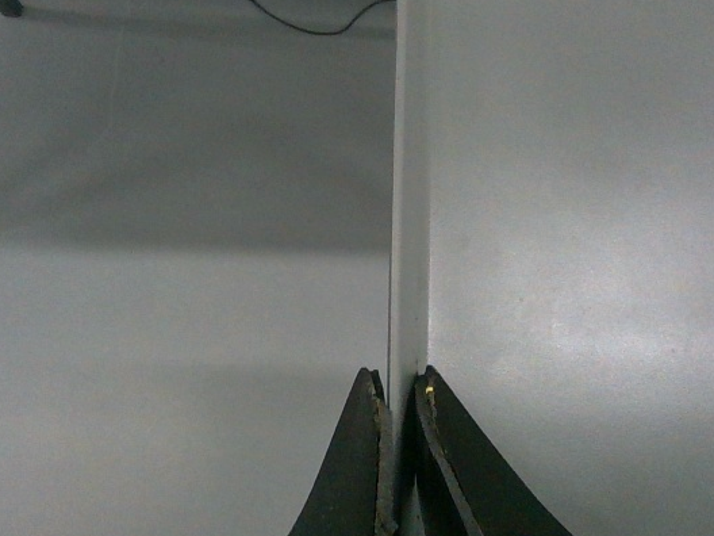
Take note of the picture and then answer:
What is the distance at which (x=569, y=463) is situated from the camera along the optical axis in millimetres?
103

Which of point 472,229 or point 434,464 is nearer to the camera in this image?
point 434,464

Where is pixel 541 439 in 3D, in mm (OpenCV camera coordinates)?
(35, 32, 104)

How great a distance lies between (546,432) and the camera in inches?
4.12

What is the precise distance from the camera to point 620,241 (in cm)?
11.7

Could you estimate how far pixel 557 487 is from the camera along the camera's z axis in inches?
4.02

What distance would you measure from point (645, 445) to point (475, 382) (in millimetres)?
34

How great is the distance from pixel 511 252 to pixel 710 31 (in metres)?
0.081

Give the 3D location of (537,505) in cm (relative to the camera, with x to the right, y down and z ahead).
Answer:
(2.2, 2.9, 6.7)

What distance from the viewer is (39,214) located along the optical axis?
990 millimetres

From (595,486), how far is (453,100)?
0.285ft

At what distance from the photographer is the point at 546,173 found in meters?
0.120

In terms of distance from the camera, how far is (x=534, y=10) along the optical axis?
135 mm

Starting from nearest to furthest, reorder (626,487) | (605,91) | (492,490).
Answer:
(492,490) < (626,487) < (605,91)

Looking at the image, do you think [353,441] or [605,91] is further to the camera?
[605,91]

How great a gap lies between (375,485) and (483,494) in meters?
0.014

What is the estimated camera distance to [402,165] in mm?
111

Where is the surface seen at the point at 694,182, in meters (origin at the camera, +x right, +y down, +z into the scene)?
(0.075, -0.019, 0.122)

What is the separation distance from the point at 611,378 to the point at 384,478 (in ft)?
0.178

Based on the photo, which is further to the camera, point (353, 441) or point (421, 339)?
point (421, 339)

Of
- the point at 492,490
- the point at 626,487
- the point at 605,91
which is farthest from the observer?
the point at 605,91

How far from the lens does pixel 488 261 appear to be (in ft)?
0.371
